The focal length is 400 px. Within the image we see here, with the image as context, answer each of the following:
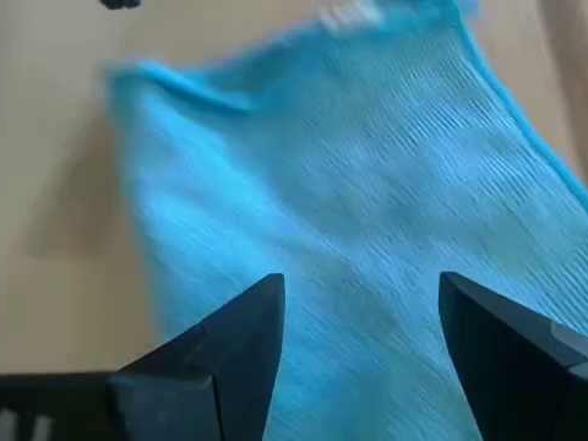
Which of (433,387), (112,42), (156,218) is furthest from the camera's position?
(112,42)

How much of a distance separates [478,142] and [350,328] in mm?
88

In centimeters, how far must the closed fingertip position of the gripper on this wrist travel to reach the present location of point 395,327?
3.0

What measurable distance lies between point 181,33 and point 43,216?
0.106m

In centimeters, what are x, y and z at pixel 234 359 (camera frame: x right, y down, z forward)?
(-1.0, 2.3, 6.7)

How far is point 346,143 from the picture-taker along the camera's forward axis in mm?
160

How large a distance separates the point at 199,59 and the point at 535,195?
158mm

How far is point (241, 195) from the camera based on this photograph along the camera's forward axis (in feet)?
0.515

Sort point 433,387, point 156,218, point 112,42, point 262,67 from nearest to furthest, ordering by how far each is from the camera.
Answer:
point 433,387 < point 156,218 < point 262,67 < point 112,42

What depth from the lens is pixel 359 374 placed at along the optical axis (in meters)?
0.125

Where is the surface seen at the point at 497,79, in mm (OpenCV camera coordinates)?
(87, -60, 162)

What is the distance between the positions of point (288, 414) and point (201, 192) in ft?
0.283

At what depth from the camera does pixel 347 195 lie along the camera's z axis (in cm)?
15.1

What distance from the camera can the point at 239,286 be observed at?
0.466 feet

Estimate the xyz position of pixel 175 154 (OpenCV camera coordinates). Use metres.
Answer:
(-0.048, -0.027, 0.165)

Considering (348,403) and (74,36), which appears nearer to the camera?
(348,403)

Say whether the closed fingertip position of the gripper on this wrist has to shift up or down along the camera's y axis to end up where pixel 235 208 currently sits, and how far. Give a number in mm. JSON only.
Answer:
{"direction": "up", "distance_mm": 23}

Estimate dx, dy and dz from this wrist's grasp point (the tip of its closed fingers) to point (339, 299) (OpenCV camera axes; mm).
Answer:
(-4, 8, 28)

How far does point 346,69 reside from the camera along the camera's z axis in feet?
0.571

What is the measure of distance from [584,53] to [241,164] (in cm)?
15.5

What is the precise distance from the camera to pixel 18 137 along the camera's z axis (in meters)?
0.187

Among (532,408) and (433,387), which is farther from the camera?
(433,387)

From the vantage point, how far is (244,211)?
0.505 ft

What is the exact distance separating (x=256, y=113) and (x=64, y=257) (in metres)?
0.095

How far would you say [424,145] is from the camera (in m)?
0.154

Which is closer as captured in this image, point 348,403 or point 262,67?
point 348,403

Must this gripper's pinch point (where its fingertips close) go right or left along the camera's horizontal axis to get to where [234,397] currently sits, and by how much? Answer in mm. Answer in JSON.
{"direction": "left", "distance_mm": 30}
